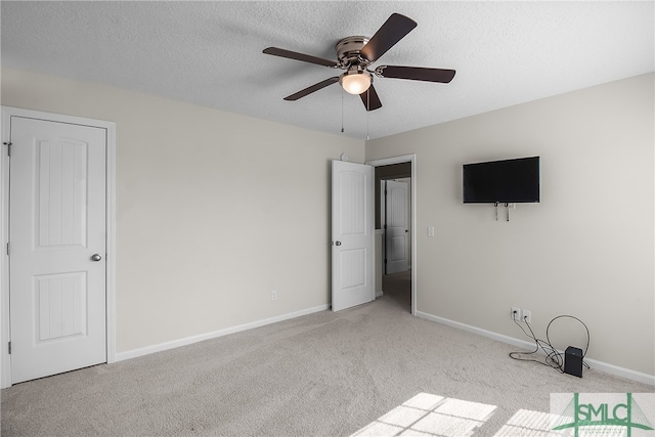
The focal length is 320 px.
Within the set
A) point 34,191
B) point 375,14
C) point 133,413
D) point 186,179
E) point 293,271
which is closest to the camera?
point 375,14

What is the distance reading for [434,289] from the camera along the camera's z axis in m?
3.90

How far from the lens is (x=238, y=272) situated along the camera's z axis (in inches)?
140

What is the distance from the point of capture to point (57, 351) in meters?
2.60

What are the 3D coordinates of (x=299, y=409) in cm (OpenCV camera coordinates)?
(-19, 127, 214)

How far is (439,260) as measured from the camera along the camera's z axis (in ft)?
12.6

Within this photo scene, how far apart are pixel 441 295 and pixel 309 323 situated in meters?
1.61

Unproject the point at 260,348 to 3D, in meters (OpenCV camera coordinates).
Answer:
(-0.65, 1.25, 3.10)

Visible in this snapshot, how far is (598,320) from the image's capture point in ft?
8.91

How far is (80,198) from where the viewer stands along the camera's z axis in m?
2.66

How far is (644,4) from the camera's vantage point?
1.68 metres

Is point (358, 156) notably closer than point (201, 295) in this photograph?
No

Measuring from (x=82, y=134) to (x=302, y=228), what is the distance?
2.39 metres

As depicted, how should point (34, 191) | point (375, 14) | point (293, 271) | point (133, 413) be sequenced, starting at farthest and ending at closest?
1. point (293, 271)
2. point (34, 191)
3. point (133, 413)
4. point (375, 14)

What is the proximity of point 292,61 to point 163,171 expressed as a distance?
5.44ft

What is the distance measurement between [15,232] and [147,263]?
0.93m

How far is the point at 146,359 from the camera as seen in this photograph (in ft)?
9.41

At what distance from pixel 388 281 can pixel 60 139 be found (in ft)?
16.9

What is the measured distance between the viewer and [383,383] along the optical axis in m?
2.47

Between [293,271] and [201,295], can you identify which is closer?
[201,295]

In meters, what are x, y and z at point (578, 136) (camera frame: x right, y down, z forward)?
(2.18, -0.71, 2.79)

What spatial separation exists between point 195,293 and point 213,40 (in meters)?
2.33

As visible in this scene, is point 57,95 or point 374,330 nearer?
point 57,95
